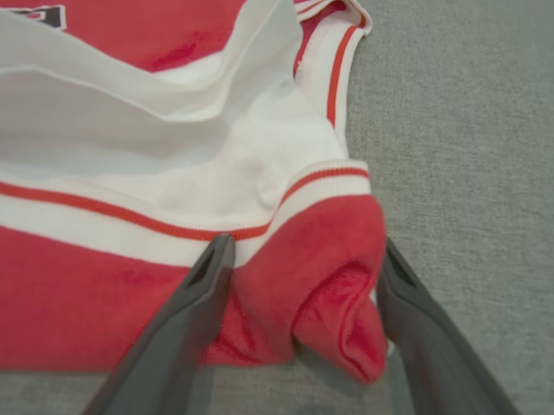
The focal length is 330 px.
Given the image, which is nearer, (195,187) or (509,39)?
(195,187)

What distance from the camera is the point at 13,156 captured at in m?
0.104

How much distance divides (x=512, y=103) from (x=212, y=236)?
0.477ft

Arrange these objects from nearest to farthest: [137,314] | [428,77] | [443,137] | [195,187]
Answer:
[137,314], [195,187], [443,137], [428,77]

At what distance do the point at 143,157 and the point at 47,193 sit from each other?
0.099ft

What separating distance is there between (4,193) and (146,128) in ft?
0.153

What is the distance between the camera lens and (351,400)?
0.082 m

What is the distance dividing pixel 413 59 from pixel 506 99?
0.046 meters

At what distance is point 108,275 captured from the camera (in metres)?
0.093

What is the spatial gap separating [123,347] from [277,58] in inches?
4.10

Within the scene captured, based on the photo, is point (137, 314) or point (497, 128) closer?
point (137, 314)

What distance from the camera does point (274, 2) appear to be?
11.1cm

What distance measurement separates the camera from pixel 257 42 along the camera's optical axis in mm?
113

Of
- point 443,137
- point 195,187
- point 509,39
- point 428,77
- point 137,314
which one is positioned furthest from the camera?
point 509,39

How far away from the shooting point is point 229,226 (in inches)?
4.11

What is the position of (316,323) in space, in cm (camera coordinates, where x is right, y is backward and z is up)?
(0.9, -7.4, -2.6)

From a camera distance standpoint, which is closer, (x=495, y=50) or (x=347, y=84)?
(x=347, y=84)

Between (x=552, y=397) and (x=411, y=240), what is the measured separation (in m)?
0.055

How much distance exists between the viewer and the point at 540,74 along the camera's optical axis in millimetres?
163

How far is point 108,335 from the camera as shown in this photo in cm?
8.3

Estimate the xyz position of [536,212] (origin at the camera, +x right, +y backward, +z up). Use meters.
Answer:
(0.093, -0.115, -0.002)

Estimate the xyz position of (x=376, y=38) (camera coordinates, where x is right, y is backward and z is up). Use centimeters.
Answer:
(5.0, -16.9, 8.6)

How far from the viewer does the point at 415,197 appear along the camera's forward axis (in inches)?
4.54
